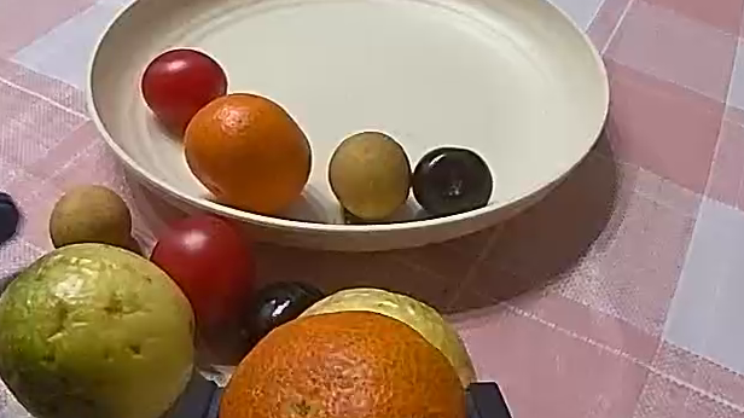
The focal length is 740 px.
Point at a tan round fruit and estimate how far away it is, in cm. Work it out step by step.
Location: (370, 176)
Edges: (327, 176), (411, 176)
Span in pixels = 411 - 327 = 84 px
True span: about 2.6 cm
Depth = focal length * true span / span in pixels = 740 * 2.6 / 84 = 22.9 cm
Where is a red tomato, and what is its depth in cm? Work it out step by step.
Location: (182, 86)
Edges: (152, 113), (208, 55)
Span in pixels = sqrt((208 - 152)^2 + (113 - 55)^2) = 81 px
True span: about 3.0 cm
Depth = focal length * true span / span in pixels = 740 * 3.0 / 81 = 27.4 cm
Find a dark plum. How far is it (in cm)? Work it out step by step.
Location: (452, 180)
Edges: (412, 190), (489, 171)
Span in pixels = sqrt((489 - 412)^2 + (190 - 171)^2) = 79 px
True span: about 2.6 cm
Depth = focal length * true span / span in pixels = 740 * 2.6 / 79 = 24.4 cm
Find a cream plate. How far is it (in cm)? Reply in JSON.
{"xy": [561, 68], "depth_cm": 29.8}
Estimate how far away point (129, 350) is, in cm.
16.5
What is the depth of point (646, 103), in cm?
30.7
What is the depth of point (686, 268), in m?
0.24
